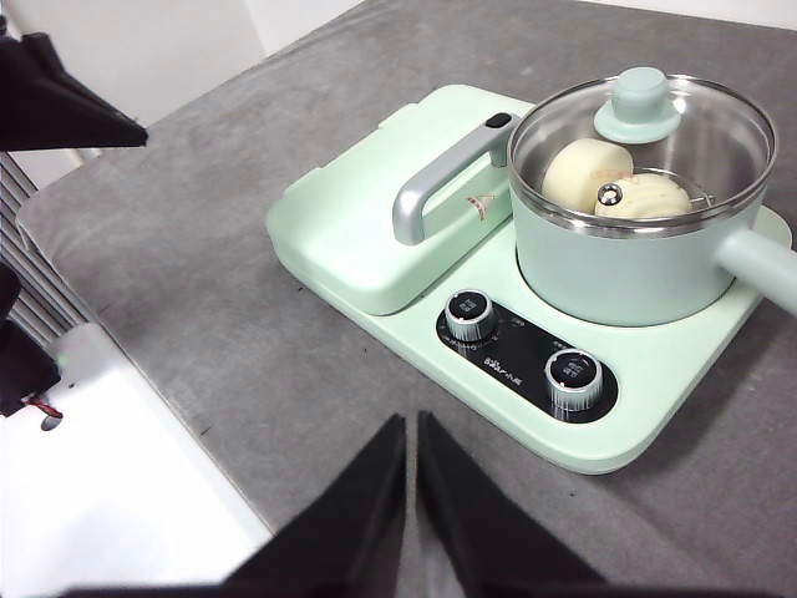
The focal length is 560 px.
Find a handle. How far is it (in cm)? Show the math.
Pixel: (491, 136)
Edges: (394, 229), (519, 117)
Span in the image = √((519 − 394)² + (229 − 117)²) = 168 px
Physical span ≈ 13.3 cm
Distance = focal length × physical span / span in the image = 560 × 13.3 / 168 = 44.3 cm
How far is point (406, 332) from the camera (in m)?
0.407
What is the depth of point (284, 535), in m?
0.076
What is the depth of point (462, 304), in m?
0.389
